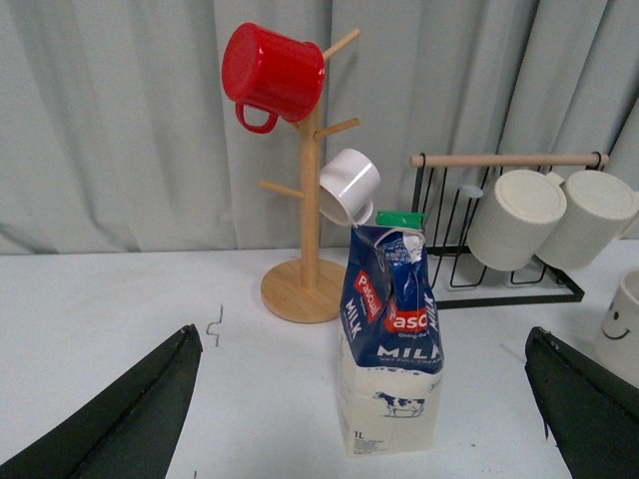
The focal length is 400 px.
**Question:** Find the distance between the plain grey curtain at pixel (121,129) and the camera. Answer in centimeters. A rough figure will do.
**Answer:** 46 cm, roughly.

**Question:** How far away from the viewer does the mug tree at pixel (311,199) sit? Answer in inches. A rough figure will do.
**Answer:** I'd estimate 17 in.

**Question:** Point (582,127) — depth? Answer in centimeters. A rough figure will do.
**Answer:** Close to 53 cm.

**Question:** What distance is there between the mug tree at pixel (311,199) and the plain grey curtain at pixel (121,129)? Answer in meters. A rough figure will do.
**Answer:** It's about 0.24 m.

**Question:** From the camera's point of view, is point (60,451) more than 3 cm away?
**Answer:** yes

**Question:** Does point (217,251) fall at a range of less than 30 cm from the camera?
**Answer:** no

